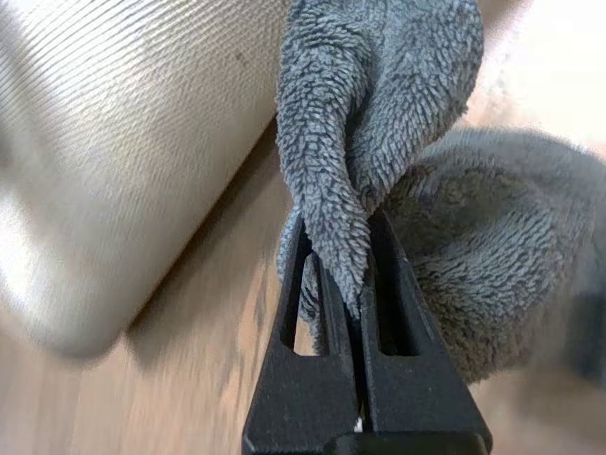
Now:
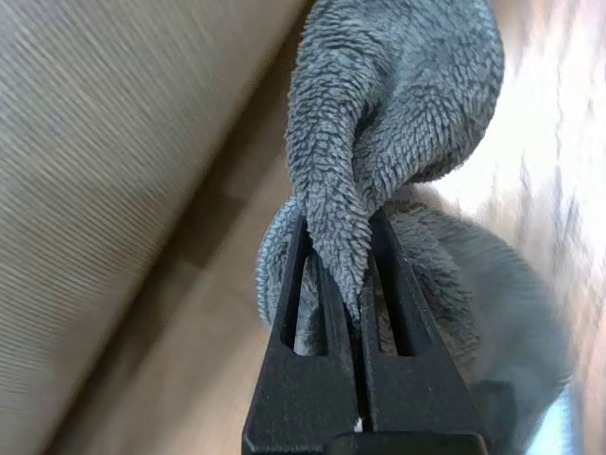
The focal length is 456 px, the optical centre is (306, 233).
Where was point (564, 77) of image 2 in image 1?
out of view
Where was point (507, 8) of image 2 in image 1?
out of view
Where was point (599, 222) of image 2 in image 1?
out of view
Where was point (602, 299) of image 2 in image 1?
out of view
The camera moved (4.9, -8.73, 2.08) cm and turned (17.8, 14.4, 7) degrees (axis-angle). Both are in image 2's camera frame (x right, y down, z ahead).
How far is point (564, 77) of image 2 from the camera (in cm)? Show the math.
Match in image 1: out of view, so can't triangulate
Estimated depth ≈ 19.7 cm
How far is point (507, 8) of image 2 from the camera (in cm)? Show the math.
Match in image 1: out of view, so can't triangulate
Estimated depth ≈ 21.0 cm
